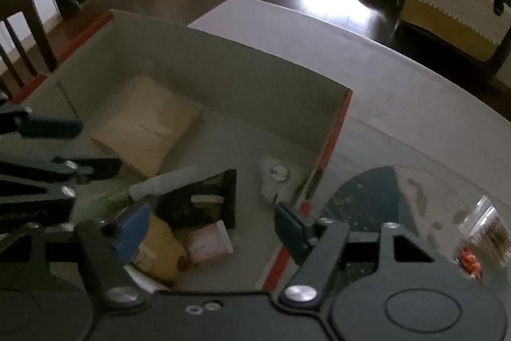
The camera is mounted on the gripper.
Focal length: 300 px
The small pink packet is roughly 4 centimeters across.
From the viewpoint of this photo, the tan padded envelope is 30 centimeters away.
